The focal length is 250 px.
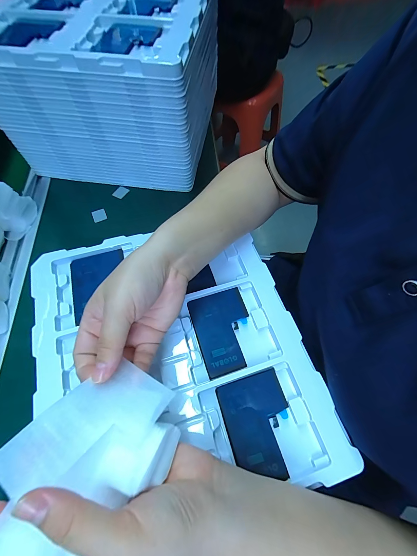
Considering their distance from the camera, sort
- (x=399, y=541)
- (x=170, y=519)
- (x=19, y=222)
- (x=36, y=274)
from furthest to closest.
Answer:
(x=19, y=222)
(x=36, y=274)
(x=399, y=541)
(x=170, y=519)

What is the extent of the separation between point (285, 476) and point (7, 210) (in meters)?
0.466

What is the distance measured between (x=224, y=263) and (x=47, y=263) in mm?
225

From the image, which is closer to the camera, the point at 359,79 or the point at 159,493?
the point at 159,493

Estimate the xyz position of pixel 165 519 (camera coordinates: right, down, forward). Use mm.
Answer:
(-24, 137, 139)

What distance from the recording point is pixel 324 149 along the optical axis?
0.240 metres

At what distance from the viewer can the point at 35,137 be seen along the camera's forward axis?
1.216ft

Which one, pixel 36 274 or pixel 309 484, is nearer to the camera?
pixel 309 484

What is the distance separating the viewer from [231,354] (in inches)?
10.62

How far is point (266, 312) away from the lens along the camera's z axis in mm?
285

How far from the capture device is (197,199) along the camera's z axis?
0.928ft

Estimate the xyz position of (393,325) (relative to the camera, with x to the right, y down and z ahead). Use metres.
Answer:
(0.138, 0.036, 0.181)

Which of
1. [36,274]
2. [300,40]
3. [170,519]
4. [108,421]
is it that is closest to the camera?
[170,519]

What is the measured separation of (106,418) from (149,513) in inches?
2.40

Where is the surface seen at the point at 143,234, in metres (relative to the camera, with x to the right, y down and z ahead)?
(-0.088, -0.059, 0.334)

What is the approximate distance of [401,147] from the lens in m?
0.176

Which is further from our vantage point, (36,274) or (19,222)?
(19,222)

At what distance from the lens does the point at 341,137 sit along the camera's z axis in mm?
218

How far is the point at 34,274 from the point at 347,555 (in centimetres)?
38.9

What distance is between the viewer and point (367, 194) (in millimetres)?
202

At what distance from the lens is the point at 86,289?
0.304m

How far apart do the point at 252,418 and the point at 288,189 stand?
0.265 m

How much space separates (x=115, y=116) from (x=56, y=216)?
206 mm
